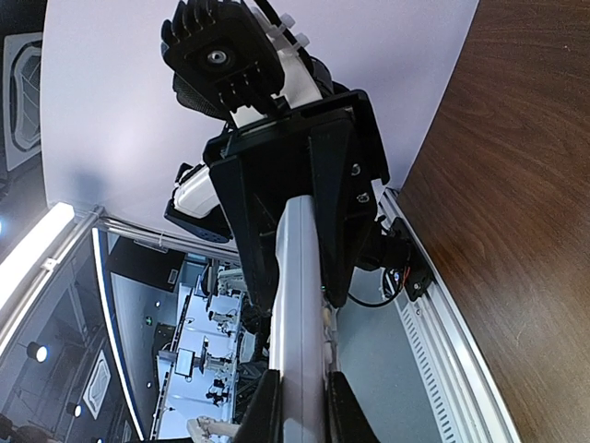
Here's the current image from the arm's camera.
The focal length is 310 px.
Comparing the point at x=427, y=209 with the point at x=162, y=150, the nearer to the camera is the point at x=427, y=209.
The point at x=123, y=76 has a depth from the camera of 56.0 cm.
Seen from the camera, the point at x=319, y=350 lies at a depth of 9.4 cm.
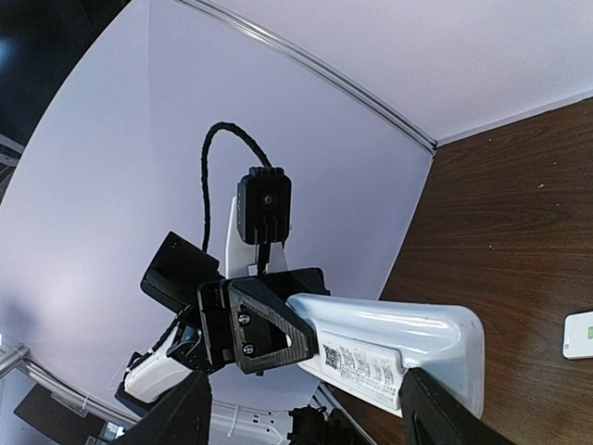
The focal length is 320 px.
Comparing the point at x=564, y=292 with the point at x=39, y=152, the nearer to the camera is the point at x=564, y=292.
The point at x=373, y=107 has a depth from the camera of 79.2 cm.
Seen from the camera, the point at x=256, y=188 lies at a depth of 21.0 cm.
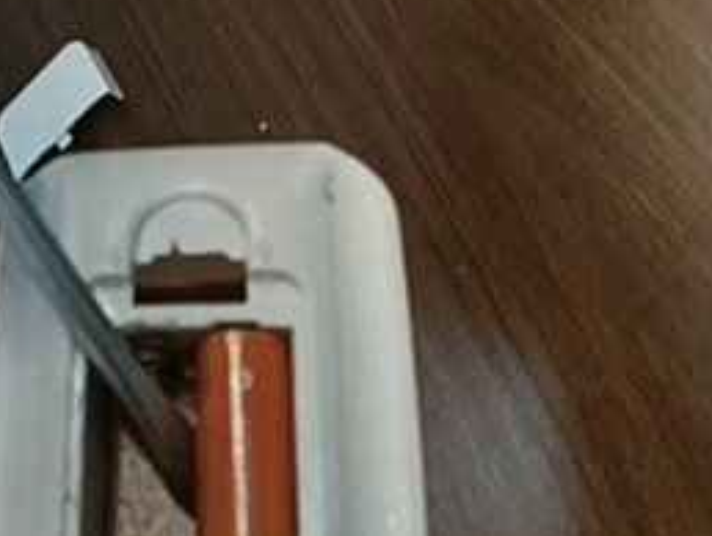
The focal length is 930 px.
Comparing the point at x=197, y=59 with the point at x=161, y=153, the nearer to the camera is the point at x=161, y=153.
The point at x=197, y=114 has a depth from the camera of 32.7 cm.
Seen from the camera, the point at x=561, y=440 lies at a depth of 24.7 cm.
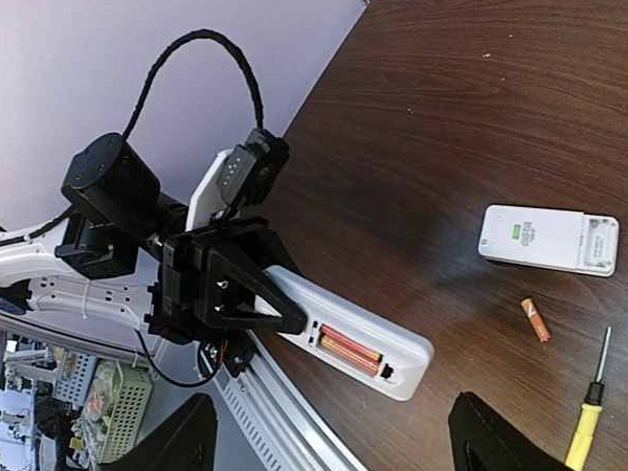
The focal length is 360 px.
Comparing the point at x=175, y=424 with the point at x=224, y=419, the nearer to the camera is the point at x=175, y=424.
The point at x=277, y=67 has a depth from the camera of 68.0 cm.
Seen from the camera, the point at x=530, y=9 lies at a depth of 37.4 cm.
